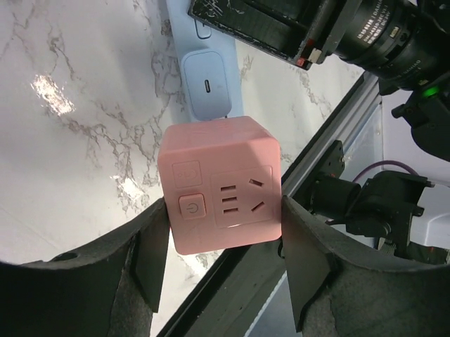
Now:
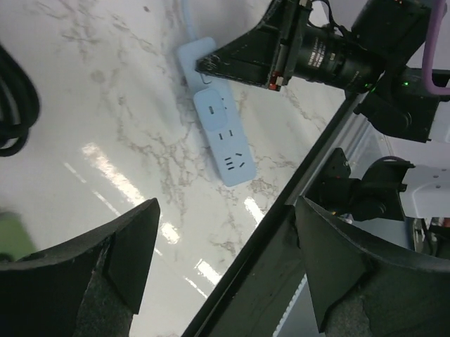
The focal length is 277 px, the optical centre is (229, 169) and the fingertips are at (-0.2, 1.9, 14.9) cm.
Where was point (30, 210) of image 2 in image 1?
out of view
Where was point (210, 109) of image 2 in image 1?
[206, 84]
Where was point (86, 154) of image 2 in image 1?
out of view
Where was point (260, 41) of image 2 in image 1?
out of view
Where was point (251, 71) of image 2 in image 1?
[275, 32]
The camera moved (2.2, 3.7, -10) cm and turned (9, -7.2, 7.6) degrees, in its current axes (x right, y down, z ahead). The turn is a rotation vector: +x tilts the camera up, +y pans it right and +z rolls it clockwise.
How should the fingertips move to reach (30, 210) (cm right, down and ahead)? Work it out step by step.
In image 1: out of view, so can't triangulate
Depth by eye ~ 23.6 cm
Right of the camera ~ -17.2 cm
Down from the camera ~ 3.5 cm
Offset = (right, down, depth) - fingertips = (-17.2, 3.5, 23.6) - (-0.2, 1.9, 14.9) = (-17.0, 1.6, 8.7) cm
Between the fingers? no
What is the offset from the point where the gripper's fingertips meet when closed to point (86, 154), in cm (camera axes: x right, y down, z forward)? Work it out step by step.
In image 1: out of view, so can't triangulate
Depth by eye ~ 26.3 cm
Right of the camera = (x - centre x) * depth / focal length = (86 - 229) * 26.3 / 277 = -13.6 cm
Down from the camera = (y - centre y) * depth / focal length = (154 - 169) * 26.3 / 277 = -1.4 cm
Offset = (right, down, depth) - fingertips = (-13.6, -1.4, 26.3) - (-0.2, 1.9, 14.9) = (-13.4, -3.3, 11.4) cm
Between the fingers? no
